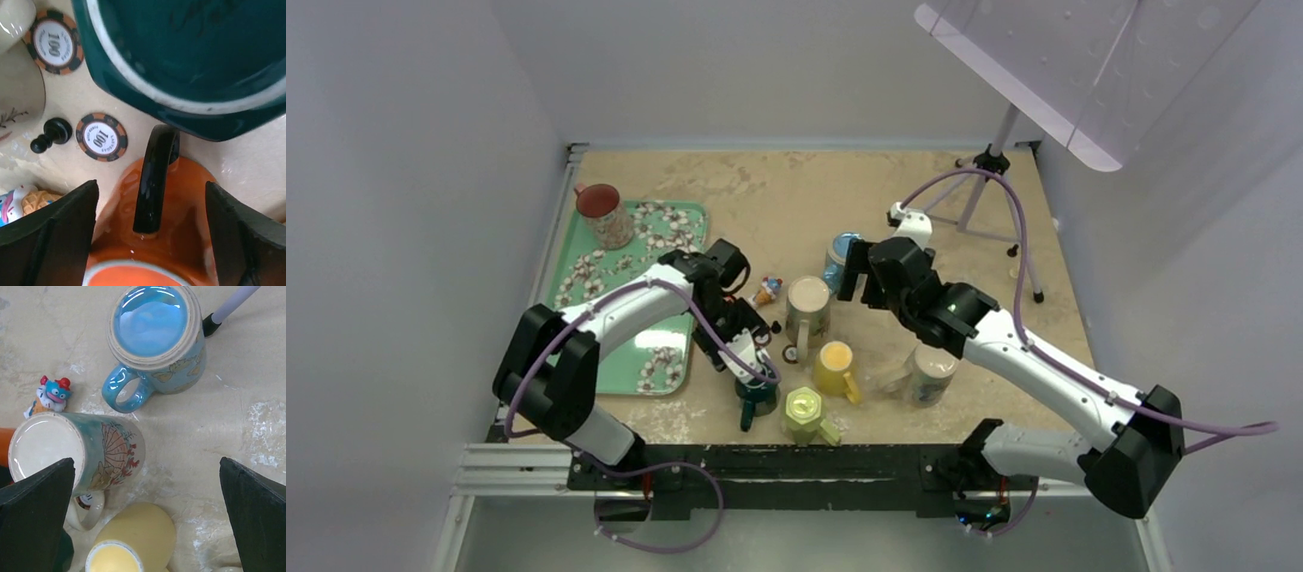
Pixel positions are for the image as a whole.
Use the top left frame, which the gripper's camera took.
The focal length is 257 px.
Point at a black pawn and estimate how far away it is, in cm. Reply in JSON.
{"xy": [50, 135], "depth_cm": 18.4}
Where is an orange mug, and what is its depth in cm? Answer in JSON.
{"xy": [186, 208], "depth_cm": 14.3}
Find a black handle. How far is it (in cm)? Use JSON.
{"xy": [153, 166], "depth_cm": 11.4}
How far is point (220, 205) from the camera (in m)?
0.111
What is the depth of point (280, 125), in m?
0.165
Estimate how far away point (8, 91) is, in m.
0.153
